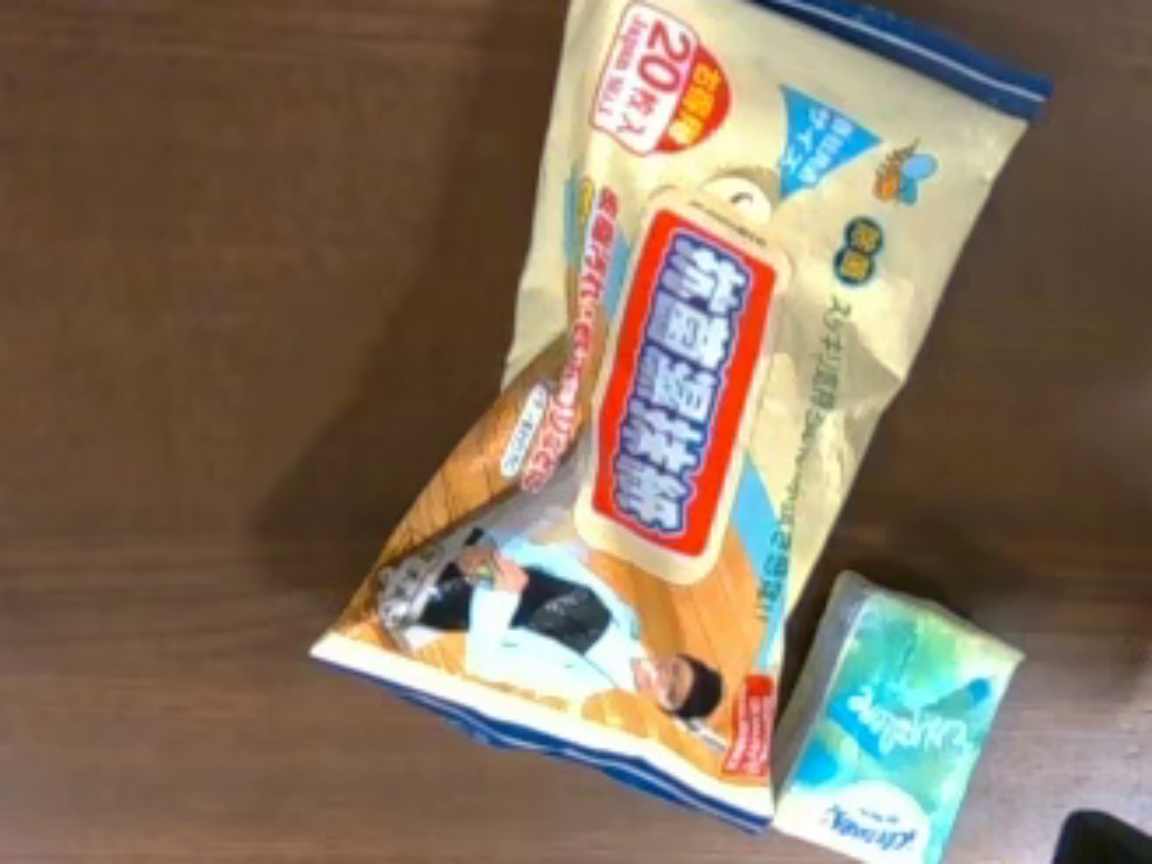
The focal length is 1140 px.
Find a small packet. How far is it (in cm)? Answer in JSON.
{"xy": [901, 687], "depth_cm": 31.8}
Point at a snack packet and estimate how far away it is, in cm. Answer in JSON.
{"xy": [786, 134], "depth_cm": 30.4}
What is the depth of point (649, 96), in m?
0.29
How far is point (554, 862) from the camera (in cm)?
34.4
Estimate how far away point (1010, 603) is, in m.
0.35
